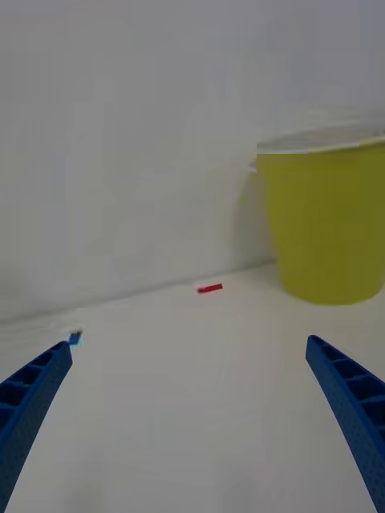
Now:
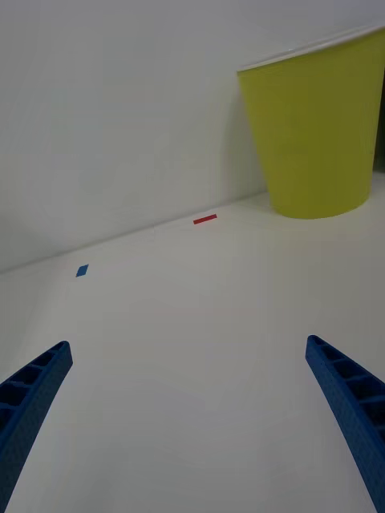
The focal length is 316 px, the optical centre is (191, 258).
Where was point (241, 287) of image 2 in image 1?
[252, 386]
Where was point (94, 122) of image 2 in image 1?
[102, 184]
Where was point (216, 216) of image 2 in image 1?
[221, 286]
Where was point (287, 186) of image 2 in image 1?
[300, 268]
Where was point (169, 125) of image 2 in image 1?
[179, 192]
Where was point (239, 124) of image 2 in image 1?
[250, 196]
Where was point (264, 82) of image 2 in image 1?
[285, 169]
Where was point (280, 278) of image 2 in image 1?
[295, 379]
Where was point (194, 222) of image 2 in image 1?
[198, 290]
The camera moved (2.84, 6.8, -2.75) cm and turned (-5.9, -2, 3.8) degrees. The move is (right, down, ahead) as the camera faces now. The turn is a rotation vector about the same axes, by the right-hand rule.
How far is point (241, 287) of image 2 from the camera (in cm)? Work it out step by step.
Match in image 1: (252, 386)
Lens distortion: small
With the camera's turn undone = (252, 386) rotated by (5.9, 2, -3.8) degrees = (268, 346)
Disparity in y = 346 - 287 = 59 px
Pixels from centre = 346 - 258 = 88 px
Depth = (focal length * move down - pixels from centre * move ahead) / disparity = (316 * 6.8 - 88 * (-2.75)) / 59 = (2148.8 - (-242)) / 59 = 2390.8 / 59 = 40.5 cm
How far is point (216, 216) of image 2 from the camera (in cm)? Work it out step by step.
Match in image 1: (221, 286)
Lens distortion: small
With the camera's turn undone = (221, 286) rotated by (5.9, 2, -3.8) degrees = (233, 251)
Disparity in y = 251 - 216 = 35 px
Pixels from centre = 251 - 258 = -7 px
Depth = (focal length * move down - pixels from centre * move ahead) / disparity = (316 * 6.8 - (-7) * (-2.75)) / 35 = (2148.8 - 19.25) / 35 = 2129.55 / 35 = 60.8 cm
